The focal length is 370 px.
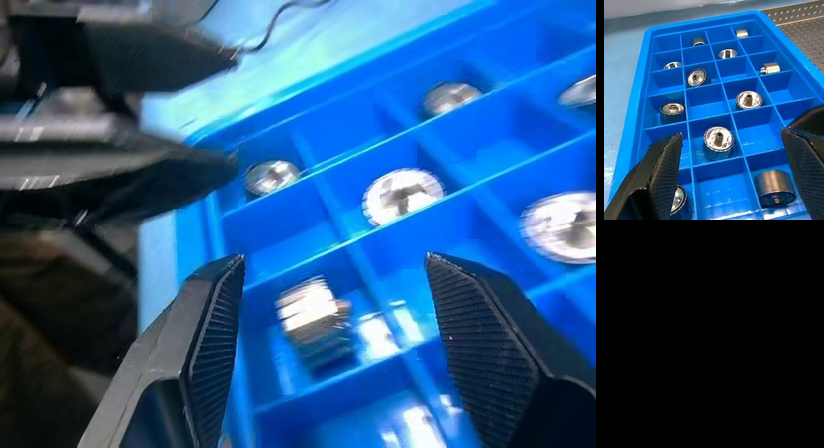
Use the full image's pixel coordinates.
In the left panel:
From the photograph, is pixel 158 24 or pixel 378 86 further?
pixel 378 86

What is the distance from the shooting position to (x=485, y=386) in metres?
0.074

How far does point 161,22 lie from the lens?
11.5 centimetres

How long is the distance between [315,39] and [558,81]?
0.270m

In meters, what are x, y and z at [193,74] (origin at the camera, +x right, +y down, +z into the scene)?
(-0.037, -0.054, 0.134)

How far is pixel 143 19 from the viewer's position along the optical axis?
11.3 cm

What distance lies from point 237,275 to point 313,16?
41.7 centimetres

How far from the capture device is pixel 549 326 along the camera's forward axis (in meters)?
0.067

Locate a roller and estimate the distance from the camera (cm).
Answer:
(314, 316), 14.1 cm

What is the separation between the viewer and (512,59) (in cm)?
21.5

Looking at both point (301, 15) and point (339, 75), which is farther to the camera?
point (301, 15)

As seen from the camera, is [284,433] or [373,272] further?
[373,272]

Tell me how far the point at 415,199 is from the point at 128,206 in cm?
13.1

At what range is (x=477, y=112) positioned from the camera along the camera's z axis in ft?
0.616

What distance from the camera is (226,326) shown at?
0.082 meters

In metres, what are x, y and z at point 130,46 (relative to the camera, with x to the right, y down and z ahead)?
(-0.053, -0.057, 0.119)

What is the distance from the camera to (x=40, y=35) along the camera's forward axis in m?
0.107

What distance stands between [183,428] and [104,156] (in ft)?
0.178
